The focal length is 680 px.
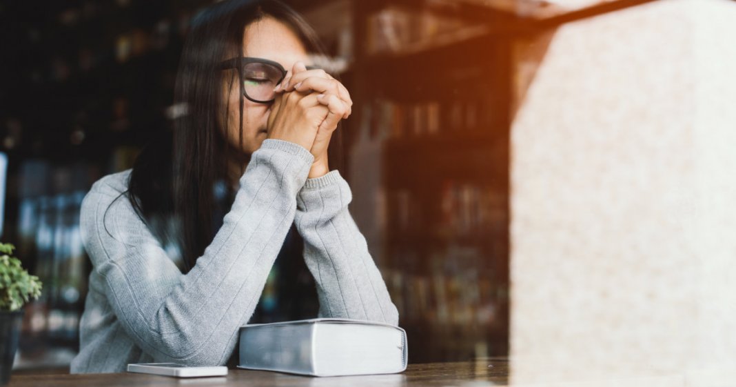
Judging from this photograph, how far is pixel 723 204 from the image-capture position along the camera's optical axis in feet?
7.36

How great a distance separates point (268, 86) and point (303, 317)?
785 millimetres

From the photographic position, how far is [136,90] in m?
3.60

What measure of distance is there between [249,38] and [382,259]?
6.70 ft

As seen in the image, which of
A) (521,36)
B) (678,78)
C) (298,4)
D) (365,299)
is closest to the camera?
(365,299)

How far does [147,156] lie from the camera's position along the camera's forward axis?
4.26 feet

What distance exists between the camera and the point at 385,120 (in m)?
3.18

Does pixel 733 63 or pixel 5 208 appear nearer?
pixel 733 63

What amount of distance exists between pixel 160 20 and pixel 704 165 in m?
2.63

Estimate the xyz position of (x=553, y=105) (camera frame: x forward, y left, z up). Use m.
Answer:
(3.06, -0.83, 0.39)

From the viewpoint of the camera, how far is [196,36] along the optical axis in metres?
1.36

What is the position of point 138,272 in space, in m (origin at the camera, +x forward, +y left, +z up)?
(1.01, 0.34, -0.12)

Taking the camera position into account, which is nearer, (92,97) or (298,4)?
(298,4)

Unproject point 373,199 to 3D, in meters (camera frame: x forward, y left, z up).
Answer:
(3.26, -0.03, -0.03)

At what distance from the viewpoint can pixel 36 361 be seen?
3.34 meters

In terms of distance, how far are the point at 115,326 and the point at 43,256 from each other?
2.78 m

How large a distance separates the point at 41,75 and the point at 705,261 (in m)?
3.29

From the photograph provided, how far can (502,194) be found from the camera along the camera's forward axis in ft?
10.5

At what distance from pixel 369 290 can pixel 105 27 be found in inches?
119

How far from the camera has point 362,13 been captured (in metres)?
3.20

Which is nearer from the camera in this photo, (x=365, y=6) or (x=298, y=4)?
(x=298, y=4)

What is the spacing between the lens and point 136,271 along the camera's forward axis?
101 cm

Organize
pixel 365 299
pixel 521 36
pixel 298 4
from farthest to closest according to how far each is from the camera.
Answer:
pixel 521 36 > pixel 298 4 > pixel 365 299
